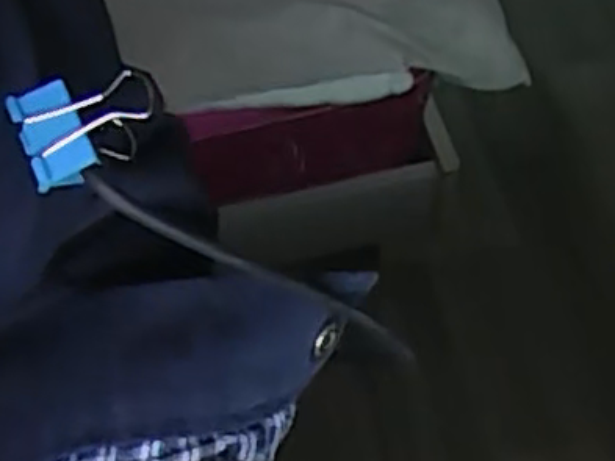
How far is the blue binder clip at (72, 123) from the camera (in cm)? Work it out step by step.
Edge pixels: (22, 148), (159, 95)
Physical span ≈ 3.8 cm
Span in the image = sqrt((159 - 22)^2 + (148 - 95)^2) = 147 px
Focal length ≈ 990 px
Distance = focal length * physical span / span in the image = 990 * 3.8 / 147 = 25.6 cm
